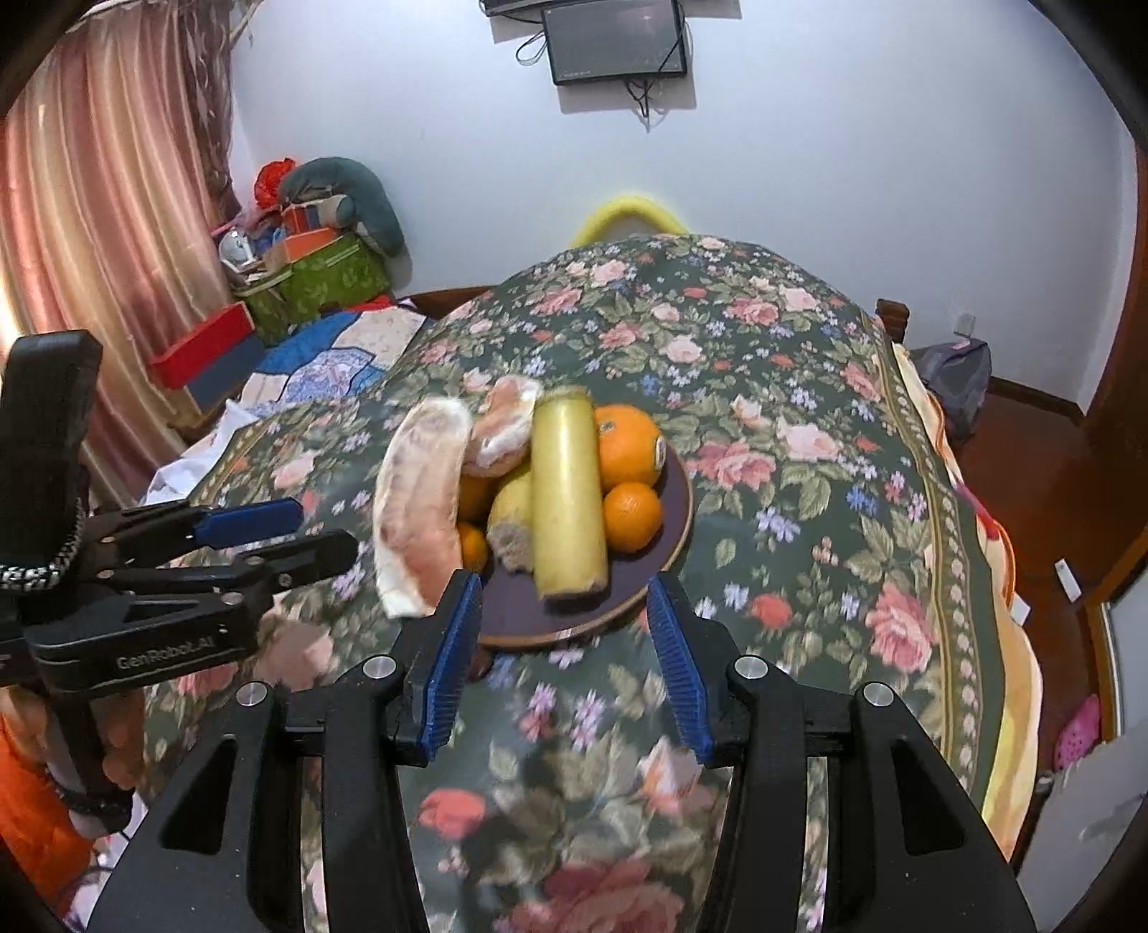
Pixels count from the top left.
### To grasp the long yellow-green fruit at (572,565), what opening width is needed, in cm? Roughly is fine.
4 cm

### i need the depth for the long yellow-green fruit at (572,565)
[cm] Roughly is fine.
20 cm

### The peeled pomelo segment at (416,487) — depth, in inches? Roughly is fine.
9 in

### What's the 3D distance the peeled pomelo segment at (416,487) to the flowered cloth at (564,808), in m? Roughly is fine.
0.17 m

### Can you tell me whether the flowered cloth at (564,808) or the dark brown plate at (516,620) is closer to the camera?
the flowered cloth

